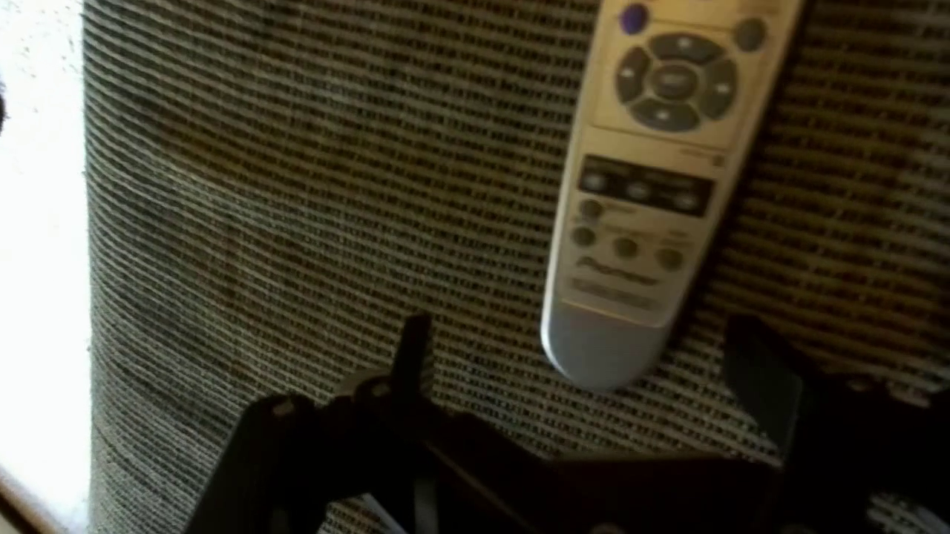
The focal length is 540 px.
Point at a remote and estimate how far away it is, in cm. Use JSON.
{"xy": [687, 54], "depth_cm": 13.4}
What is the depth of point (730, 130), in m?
0.134
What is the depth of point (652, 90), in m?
0.139
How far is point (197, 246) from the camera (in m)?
0.228
